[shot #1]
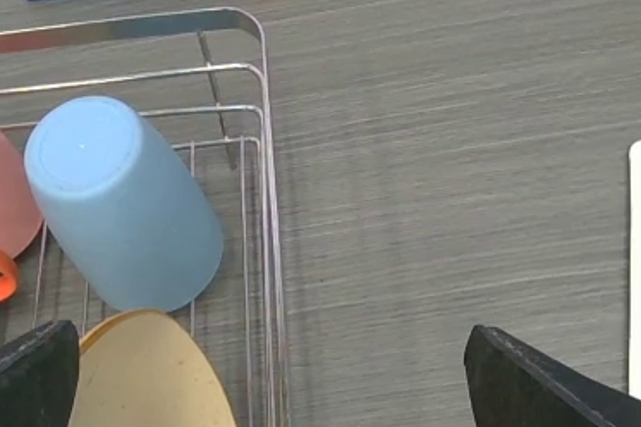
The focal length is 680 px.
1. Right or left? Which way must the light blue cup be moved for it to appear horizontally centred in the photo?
Right.
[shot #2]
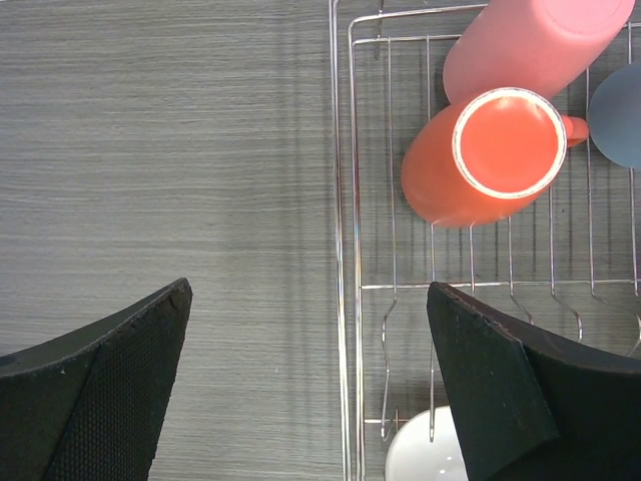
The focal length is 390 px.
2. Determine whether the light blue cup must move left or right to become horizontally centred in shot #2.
Left.
